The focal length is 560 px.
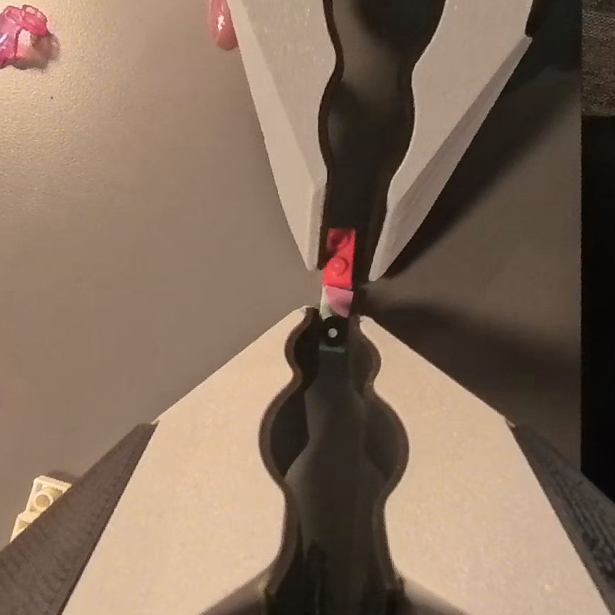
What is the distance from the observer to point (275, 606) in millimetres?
66

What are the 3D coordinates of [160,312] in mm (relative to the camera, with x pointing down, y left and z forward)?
(3, 39, 153)

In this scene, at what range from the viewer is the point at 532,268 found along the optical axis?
6.52 inches

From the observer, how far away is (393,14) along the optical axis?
7.66 inches

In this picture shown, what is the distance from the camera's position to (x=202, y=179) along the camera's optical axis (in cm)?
16.8

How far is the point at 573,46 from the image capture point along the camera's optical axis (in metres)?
0.20

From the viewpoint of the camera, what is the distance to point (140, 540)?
0.241 ft

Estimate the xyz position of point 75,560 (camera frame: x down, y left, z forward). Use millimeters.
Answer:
(33, 30, 71)

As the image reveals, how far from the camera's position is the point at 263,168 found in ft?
0.56

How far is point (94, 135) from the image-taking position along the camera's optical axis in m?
0.17

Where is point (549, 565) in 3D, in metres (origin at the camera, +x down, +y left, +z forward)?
(0.034, -0.031, 0.067)

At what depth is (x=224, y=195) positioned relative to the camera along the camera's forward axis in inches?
6.55
